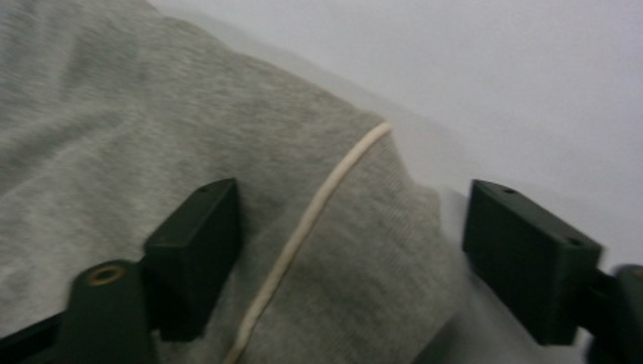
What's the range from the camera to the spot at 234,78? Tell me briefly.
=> Looking through the camera, the spot at 234,78 is about 9.6 centimetres away.
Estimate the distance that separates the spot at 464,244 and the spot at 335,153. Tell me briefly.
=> A string stretched from the spot at 464,244 to the spot at 335,153 would measure 4.2 centimetres.
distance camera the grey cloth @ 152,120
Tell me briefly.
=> The range from the camera to the grey cloth @ 152,120 is 10.2 centimetres.
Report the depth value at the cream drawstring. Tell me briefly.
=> The estimated depth of the cream drawstring from the camera is 8.3 centimetres.
